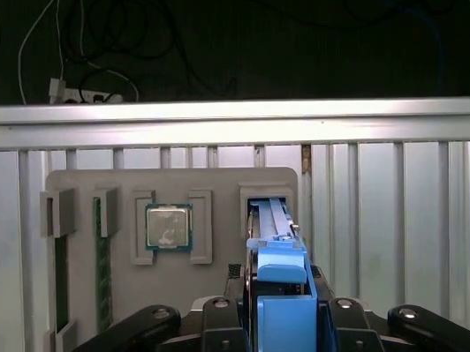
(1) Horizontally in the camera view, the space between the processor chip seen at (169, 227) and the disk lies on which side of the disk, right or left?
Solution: Left
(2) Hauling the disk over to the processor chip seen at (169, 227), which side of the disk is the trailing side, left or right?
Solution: Right
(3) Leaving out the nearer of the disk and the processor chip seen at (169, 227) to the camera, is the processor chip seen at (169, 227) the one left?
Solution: Yes
